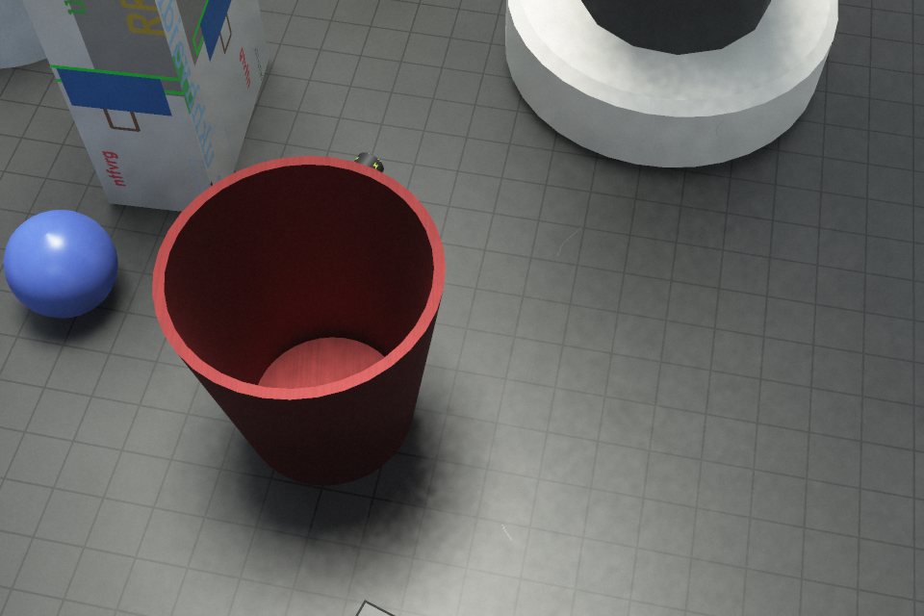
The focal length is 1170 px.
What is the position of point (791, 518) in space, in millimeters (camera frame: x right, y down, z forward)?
(99, 63, 351)

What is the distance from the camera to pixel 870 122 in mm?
433

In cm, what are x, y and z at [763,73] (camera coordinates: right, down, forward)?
(10.3, -8.0, 39.9)

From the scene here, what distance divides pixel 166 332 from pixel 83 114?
11.4 cm

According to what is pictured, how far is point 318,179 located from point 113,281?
0.094 meters

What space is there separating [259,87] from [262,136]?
23 mm

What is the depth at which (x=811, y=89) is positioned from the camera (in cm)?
42.1

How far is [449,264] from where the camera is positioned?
0.400m

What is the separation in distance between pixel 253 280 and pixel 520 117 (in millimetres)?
136

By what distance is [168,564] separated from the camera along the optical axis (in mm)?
344

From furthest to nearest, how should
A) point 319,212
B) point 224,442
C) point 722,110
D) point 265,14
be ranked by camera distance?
point 265,14
point 722,110
point 224,442
point 319,212

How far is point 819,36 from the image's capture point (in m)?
0.408

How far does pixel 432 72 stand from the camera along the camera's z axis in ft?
1.466

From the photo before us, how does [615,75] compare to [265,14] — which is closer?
[615,75]

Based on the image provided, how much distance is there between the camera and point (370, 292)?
1.172 feet

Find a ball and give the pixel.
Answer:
[61,264]

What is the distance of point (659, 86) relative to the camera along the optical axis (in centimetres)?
39.6

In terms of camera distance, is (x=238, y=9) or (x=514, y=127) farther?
(x=514, y=127)
